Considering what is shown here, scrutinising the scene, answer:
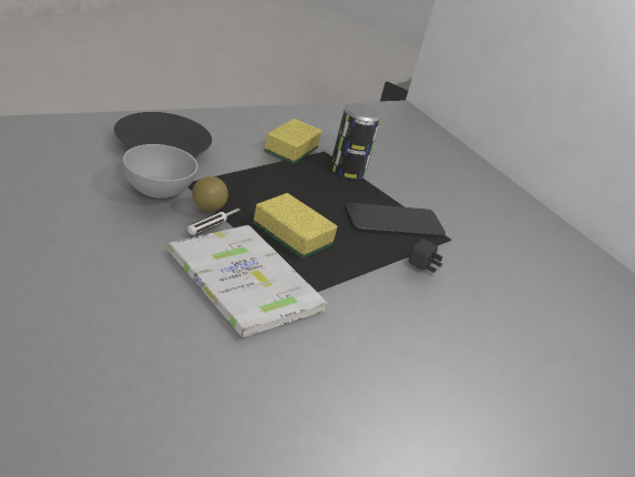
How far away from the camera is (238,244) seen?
1.07 m

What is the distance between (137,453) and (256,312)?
0.838ft

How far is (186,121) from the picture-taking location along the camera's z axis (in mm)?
1354

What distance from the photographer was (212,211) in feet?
3.72

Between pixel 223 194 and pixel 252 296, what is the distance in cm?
21.1

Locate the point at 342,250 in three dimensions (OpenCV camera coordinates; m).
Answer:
(0.039, 0.018, 1.140)

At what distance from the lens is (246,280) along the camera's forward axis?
39.53 inches

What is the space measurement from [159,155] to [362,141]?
34.8cm

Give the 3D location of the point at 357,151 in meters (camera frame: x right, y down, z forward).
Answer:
(0.069, -0.151, 1.299)

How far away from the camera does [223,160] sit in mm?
1299

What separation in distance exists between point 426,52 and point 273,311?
905mm

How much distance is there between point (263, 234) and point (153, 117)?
0.37 meters

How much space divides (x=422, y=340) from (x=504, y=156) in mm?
618

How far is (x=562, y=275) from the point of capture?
4.003 feet

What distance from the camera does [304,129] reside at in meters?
1.38

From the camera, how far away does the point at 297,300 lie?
39.07 inches

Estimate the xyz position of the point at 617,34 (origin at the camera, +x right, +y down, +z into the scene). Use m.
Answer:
(0.496, -0.336, 1.250)

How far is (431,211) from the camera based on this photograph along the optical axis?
4.211ft
